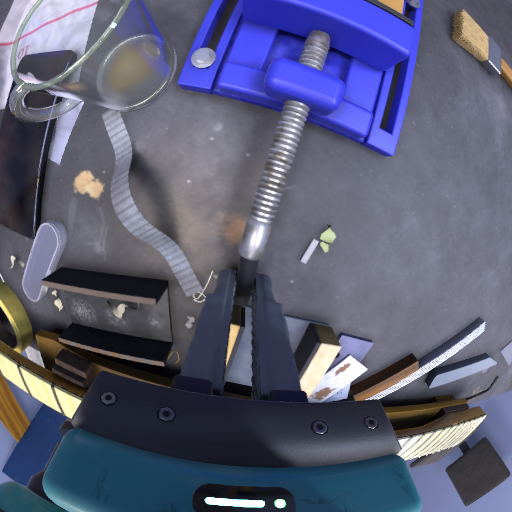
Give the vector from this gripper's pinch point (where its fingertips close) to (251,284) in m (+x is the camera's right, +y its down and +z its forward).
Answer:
(0.005, -0.001, -0.016)

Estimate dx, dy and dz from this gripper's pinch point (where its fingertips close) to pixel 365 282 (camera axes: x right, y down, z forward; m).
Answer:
(0.092, 0.002, 0.010)

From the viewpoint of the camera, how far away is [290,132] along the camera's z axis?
111 millimetres

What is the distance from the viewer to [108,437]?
3.6cm

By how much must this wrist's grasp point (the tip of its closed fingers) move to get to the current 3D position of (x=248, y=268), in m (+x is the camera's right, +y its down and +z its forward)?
(0.004, -0.011, -0.027)

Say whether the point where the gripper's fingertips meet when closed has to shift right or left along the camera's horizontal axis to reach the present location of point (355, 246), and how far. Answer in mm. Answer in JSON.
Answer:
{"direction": "right", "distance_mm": 79}

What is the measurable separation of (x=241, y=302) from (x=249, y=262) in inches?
1.50

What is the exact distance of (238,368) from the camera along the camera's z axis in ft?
0.647

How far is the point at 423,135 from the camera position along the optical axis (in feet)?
0.459

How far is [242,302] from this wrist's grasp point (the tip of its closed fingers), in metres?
0.014

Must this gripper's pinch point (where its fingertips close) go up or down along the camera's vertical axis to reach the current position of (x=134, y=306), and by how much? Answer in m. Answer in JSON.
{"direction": "down", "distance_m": 0.021}

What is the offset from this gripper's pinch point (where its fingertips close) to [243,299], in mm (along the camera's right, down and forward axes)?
(0, 10, -7)

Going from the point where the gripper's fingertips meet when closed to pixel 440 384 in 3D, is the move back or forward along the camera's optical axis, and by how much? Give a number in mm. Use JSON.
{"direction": "forward", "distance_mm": 49}

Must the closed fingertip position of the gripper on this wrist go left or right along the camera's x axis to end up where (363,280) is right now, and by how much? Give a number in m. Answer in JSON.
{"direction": "right", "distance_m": 0.090}

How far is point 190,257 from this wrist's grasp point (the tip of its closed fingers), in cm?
4.1

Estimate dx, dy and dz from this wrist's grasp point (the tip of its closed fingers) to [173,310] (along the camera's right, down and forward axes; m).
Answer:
(-0.056, 0.024, 0.014)

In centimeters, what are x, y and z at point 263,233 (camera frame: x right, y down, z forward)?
(0.4, -1.2, 12.7)

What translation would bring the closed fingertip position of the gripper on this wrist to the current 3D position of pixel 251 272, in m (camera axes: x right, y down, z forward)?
(0.005, -0.009, -0.025)
